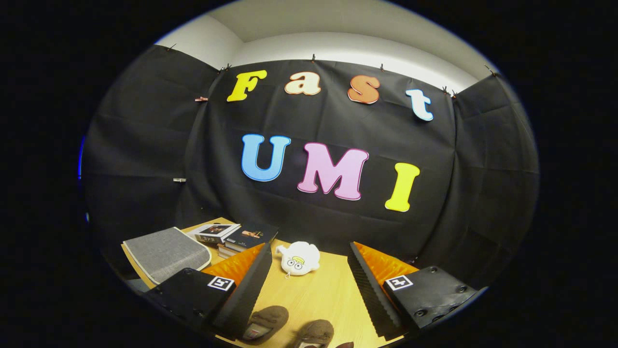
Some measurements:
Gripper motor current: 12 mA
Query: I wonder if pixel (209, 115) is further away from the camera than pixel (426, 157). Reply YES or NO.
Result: YES
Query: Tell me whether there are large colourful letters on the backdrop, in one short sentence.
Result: Yes, there are large colourful letters on the backdrop.
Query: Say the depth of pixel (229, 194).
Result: 0.92 m
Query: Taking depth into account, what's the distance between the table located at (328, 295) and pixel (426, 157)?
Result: 0.89 m
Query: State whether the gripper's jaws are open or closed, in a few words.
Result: Open, with jaws apart
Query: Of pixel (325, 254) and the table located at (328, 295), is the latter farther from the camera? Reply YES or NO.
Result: NO
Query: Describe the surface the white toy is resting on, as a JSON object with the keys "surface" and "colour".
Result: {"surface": "table", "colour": "light wood"}
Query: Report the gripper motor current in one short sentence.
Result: The gripper motor current is 12 mA.
